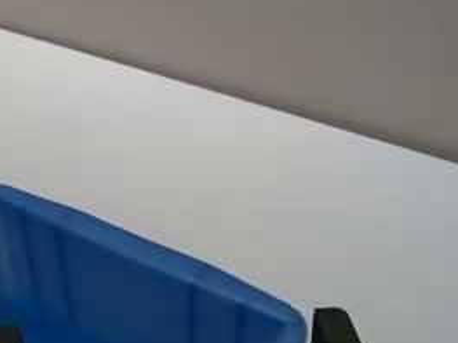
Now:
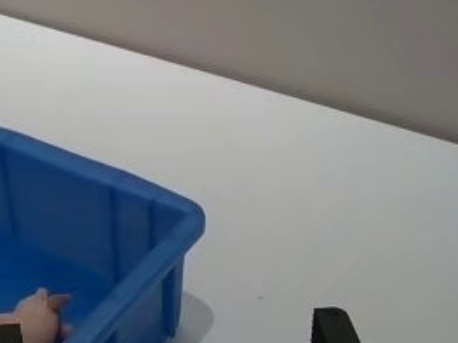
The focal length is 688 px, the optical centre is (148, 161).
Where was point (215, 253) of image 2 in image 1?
hidden
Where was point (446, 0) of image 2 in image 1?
out of view
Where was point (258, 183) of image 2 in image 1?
[344, 250]
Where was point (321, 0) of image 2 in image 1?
[408, 33]
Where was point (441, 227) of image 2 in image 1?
out of view
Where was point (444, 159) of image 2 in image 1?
out of view
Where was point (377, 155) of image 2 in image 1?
out of view
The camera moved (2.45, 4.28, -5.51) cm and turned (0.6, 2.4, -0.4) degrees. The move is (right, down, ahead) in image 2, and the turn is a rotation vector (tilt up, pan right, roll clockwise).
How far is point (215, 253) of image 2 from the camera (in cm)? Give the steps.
In image 1: hidden, so can't triangulate
Depth: about 41.0 cm
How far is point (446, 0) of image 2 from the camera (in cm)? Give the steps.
In image 1: out of view, so can't triangulate
Depth: about 46.8 cm
